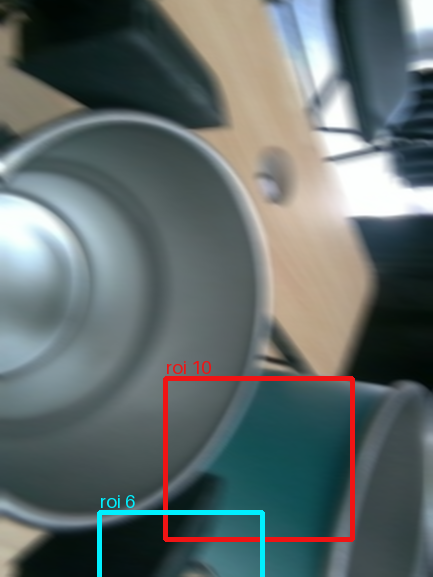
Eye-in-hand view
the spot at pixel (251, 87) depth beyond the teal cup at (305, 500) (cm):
20.0
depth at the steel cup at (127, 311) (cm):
10.7
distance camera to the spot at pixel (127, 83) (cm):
6.9
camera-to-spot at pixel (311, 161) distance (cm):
37.3
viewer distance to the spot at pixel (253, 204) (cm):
31.2
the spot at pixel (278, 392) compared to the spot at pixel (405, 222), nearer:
spot at pixel (278, 392)
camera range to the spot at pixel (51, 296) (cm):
10.7
